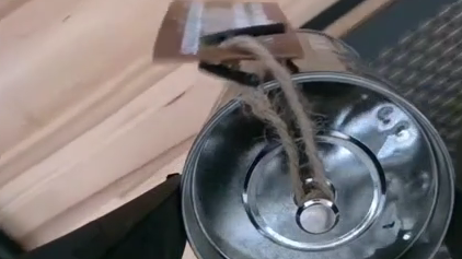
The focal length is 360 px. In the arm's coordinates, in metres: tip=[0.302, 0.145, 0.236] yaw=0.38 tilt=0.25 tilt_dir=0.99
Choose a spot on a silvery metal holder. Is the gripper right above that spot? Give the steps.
Silvery metal holder: pixel (316, 219)
Going straight down, the gripper lands at: (317, 194)
Gap right in the picture ≈ -0.005 m
Gap up in the picture ≈ 0.001 m
Picture right, in the arm's axes = (cos(yaw), sin(yaw)) = (cos(0.38), sin(0.38)) = (0.929, 0.371)
Picture up, in the arm's axes = (-sin(yaw), cos(yaw)) = (-0.371, 0.929)
Move = gap right · picture right + gap up · picture up = -0.005 · (0.929, 0.371) + 0.001 · (-0.371, 0.929) = (-0.005, -0.001) m
New position = tip + move = (0.302, 0.145) + (-0.005, -0.001) = (0.297, 0.144) m
Distance to move = √((-0.005)² + (-0.001)²) = 0.005 m
Lined up (within 0.02 m)? 0.005 < 0.02, so yes
